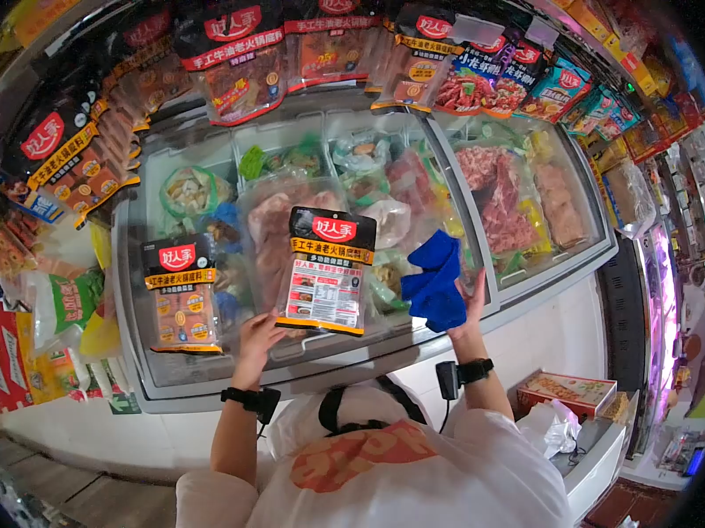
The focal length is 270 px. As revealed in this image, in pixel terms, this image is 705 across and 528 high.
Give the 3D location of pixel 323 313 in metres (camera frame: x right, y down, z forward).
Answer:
(-0.056, 0.097, 0.525)

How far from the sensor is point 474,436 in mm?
272

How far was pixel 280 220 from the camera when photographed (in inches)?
27.27

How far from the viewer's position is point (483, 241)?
0.64 metres

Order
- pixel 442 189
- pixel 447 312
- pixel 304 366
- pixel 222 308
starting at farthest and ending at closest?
pixel 442 189 → pixel 222 308 → pixel 304 366 → pixel 447 312

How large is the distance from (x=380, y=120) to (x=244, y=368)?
0.82 metres

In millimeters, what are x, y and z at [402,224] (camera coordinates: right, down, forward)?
(148, -115, 781)

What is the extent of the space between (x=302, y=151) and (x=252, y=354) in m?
0.66

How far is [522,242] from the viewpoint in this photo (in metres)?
0.80

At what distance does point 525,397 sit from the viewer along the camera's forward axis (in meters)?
1.36

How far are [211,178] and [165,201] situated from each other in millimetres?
169

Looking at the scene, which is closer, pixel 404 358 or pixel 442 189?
pixel 404 358

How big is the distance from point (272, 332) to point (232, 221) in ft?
1.17

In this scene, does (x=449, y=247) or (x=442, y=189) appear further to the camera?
(x=442, y=189)

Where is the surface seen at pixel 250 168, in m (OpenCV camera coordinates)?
(-0.326, -0.311, 0.794)

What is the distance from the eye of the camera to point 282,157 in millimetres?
821

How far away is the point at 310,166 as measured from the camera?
83.5 centimetres

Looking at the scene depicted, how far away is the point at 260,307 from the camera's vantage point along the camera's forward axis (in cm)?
63.3

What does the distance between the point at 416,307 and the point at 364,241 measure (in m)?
0.20

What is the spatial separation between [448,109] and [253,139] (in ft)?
1.84

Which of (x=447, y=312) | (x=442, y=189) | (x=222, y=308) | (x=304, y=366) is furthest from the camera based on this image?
(x=442, y=189)

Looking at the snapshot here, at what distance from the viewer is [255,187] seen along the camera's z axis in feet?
2.29
